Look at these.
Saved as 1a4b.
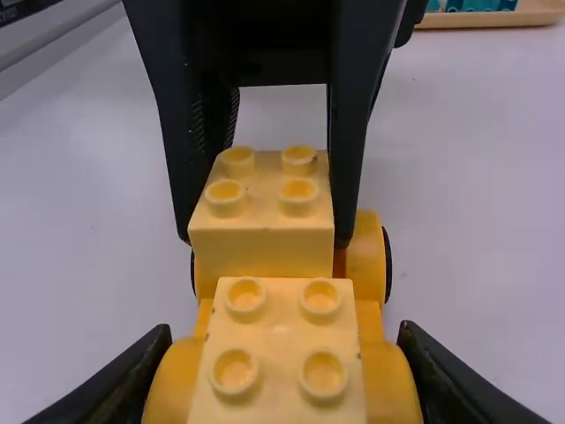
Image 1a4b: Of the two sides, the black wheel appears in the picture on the right.
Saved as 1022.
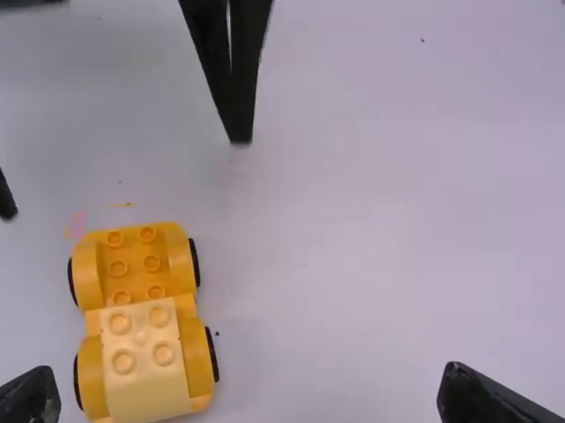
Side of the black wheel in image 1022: left.
